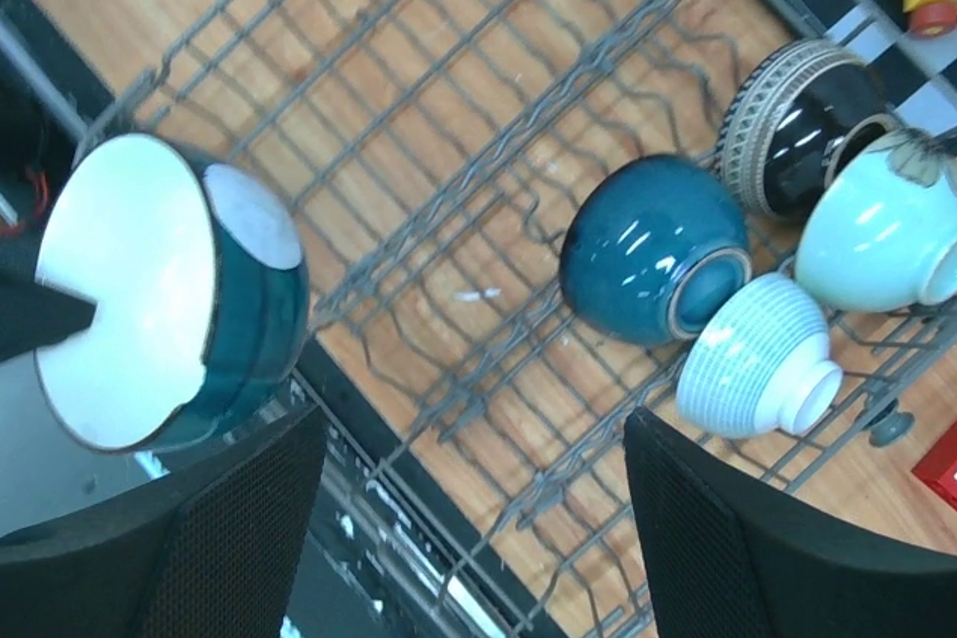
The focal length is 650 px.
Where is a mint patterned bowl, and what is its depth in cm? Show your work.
Location: (758, 386)
Edges: (720, 436), (811, 299)
Size in the image = √((811 − 720)² + (436 − 299)²) = 164 px
Real size ≈ 9.7 cm
Distance = focal length × real size ÷ size in the image = 650 × 9.7 ÷ 164 = 38.4 cm
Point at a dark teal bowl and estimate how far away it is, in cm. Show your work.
Location: (656, 263)
Edges: (590, 323), (720, 182)
Size in the image = √((720 − 590)² + (323 − 182)²) = 192 px
Real size ≈ 10.9 cm
Distance = focal length × real size ÷ size in the image = 650 × 10.9 ÷ 192 = 36.9 cm
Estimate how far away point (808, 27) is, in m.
0.441
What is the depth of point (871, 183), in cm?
36.3
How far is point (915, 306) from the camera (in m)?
0.440
